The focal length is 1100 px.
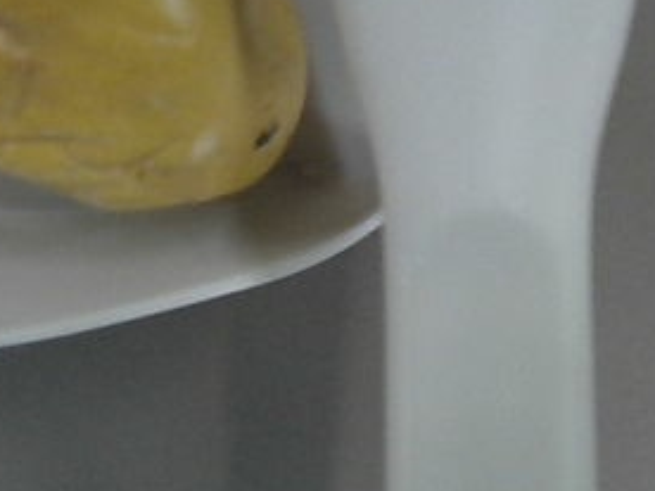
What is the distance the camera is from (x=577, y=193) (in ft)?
0.394

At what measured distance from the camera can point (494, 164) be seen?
117 millimetres

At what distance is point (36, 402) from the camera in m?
0.278

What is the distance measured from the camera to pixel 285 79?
0.191 m

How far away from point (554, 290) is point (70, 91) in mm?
92

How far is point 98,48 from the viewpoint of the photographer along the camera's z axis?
17.3 cm

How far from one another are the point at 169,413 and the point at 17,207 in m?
0.061

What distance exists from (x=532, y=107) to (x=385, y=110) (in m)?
0.016

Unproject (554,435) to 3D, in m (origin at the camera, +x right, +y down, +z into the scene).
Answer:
(0.025, 0.021, 0.120)

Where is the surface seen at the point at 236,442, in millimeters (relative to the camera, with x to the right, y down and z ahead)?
(-22, 47, 269)

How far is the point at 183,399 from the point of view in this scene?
0.268 meters

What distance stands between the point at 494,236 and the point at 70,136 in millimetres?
88

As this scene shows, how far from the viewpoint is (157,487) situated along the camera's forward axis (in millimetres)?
280

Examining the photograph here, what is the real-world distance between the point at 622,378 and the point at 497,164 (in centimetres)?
13.7

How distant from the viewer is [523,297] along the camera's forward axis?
0.118 meters

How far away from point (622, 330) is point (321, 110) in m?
0.080

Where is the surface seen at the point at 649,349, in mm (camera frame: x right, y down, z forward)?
(70, 23, 236)

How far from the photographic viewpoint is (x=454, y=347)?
0.120m
